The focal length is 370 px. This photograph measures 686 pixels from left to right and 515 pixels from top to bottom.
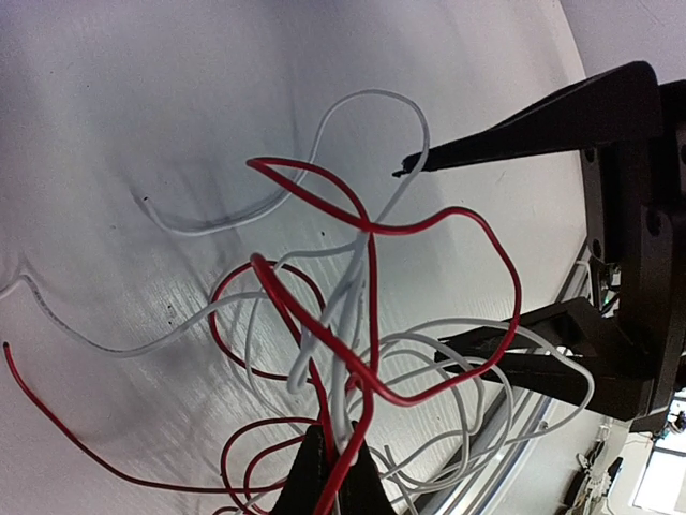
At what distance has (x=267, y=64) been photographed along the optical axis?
0.432 feet

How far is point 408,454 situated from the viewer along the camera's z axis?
0.187 metres

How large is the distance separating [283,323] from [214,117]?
0.268ft

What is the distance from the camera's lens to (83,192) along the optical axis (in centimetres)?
9.6

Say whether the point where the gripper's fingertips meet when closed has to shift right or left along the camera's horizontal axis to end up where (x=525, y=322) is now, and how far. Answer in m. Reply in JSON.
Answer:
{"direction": "right", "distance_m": 0.081}

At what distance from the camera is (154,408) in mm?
110

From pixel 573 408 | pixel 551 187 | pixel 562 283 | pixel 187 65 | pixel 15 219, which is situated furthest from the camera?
pixel 573 408

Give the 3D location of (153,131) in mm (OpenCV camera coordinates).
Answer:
(-60, -40, 108)

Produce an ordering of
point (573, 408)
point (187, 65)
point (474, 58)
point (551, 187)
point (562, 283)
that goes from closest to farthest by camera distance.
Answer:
point (187, 65)
point (474, 58)
point (551, 187)
point (562, 283)
point (573, 408)

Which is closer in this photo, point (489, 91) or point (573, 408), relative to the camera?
point (489, 91)

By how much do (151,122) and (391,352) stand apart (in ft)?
0.470

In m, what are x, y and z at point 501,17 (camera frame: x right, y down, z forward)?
(0.148, -0.204, 0.251)

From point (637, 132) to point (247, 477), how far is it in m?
0.180

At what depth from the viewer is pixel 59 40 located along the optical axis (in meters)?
0.085

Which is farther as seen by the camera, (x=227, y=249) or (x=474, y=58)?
(x=474, y=58)

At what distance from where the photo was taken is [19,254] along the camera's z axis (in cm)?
8.4

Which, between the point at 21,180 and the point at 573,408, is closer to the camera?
the point at 21,180

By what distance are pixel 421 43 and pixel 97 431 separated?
24.4 centimetres

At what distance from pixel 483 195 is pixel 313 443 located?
19.3cm

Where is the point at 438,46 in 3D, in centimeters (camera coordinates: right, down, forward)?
(6.6, -12.6, 19.5)

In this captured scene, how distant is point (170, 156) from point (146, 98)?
2.3cm

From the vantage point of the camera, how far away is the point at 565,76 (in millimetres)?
348

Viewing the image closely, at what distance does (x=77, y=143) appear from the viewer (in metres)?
0.093

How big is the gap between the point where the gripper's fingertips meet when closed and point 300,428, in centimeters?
5.8

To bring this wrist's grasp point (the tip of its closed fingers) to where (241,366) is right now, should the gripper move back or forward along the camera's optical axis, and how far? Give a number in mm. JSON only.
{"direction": "forward", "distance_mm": 36}

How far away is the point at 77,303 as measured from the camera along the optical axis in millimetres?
95

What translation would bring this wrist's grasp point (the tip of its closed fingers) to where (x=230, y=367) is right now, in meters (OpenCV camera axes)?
(-0.037, -0.010, 0.034)
